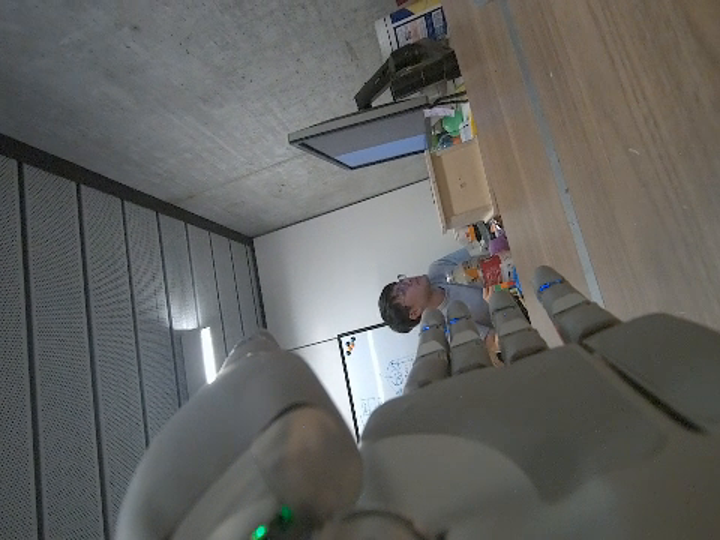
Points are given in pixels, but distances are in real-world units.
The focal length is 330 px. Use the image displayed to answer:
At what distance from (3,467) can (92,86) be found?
3.839 ft

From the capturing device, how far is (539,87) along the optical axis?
280 millimetres

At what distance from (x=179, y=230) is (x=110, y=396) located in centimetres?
92.8

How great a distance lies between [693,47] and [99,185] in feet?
6.744

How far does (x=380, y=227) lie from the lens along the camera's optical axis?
8.049ft

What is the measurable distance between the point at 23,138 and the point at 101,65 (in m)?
0.526

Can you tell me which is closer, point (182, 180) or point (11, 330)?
point (11, 330)

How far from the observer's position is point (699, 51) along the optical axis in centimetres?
12.3

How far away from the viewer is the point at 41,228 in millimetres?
1375

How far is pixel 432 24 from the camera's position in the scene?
0.960m

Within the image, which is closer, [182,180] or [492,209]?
[492,209]

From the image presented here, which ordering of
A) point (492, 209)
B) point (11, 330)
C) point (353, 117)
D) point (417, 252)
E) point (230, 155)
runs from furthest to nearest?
point (417, 252) → point (230, 155) → point (11, 330) → point (353, 117) → point (492, 209)

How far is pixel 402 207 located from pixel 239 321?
1362 mm

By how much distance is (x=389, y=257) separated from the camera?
240.2 cm

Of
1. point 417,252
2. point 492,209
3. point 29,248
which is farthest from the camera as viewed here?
point 417,252

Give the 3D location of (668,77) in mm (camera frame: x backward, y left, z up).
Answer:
(-141, -135, 77)

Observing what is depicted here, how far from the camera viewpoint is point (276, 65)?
4.244 feet

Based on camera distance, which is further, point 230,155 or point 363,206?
point 363,206

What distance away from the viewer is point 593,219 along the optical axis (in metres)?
0.237

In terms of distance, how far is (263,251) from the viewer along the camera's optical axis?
8.767 feet

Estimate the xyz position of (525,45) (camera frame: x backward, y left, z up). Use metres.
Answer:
(-0.287, -0.144, 0.177)

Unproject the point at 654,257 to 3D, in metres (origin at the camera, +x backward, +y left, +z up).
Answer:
(-0.175, -0.164, 0.006)

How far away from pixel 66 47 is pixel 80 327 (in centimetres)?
91.8
